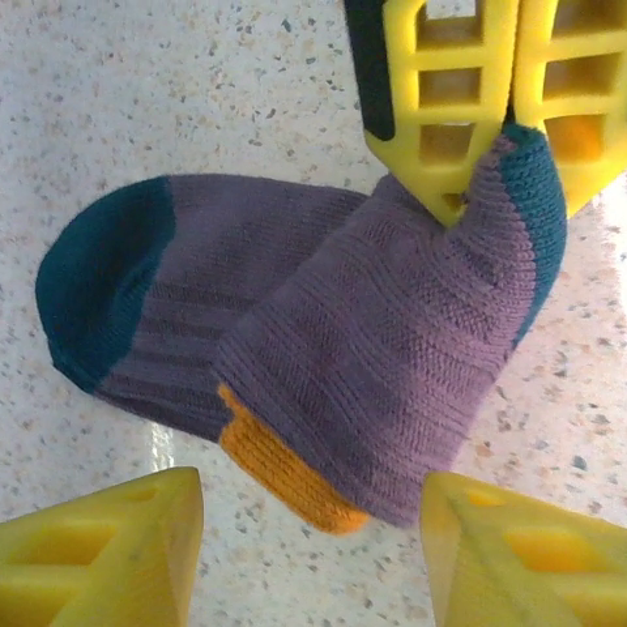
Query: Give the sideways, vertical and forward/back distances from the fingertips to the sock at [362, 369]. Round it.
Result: right 1 centimeter / up 1 centimeter / forward 2 centimeters
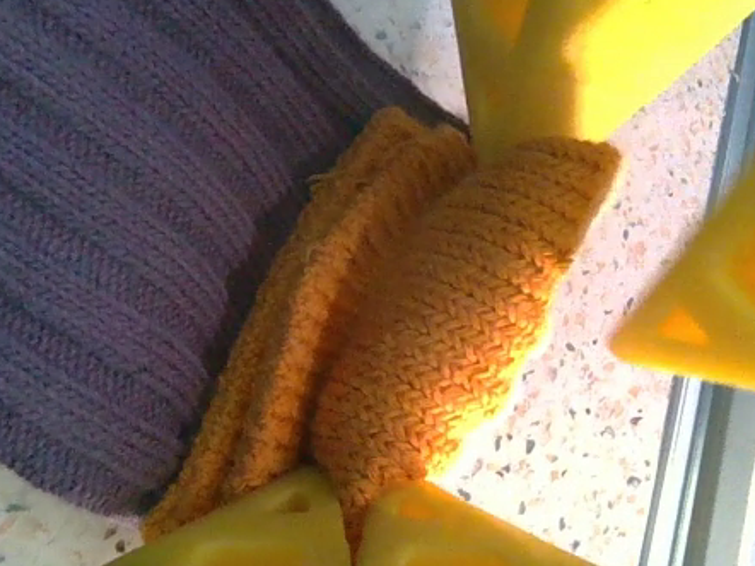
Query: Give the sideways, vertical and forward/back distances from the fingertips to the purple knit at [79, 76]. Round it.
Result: left 4 centimeters / up 5 centimeters / forward 2 centimeters
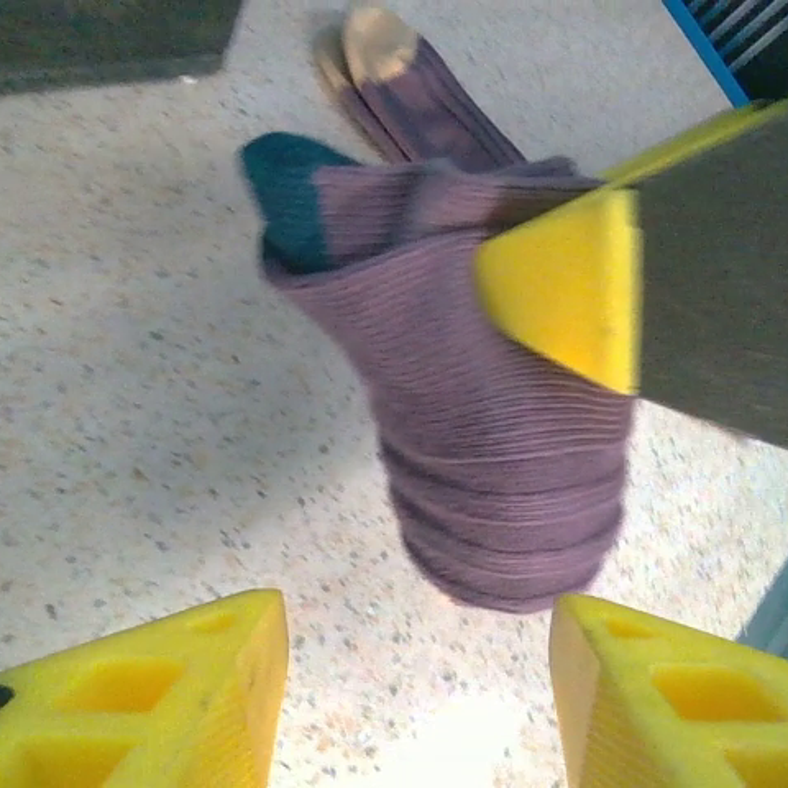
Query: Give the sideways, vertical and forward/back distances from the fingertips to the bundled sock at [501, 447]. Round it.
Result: right 2 centimeters / up 1 centimeter / forward 4 centimeters
